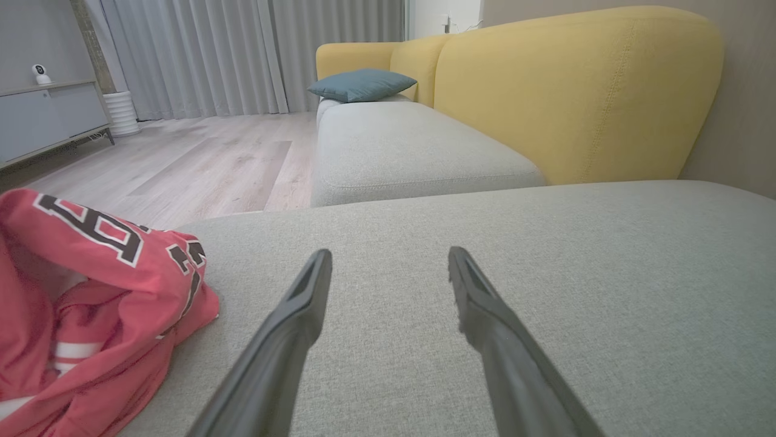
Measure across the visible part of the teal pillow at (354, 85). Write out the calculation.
Physical size: about 65.2 cm
Endpoints: (308, 88), (415, 82)
Apparent size = sqrt((415 - 308)^2 + (88 - 82)^2) = 107 px
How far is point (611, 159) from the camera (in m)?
0.645
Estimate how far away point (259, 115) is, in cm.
338.0
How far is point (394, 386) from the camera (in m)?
0.206
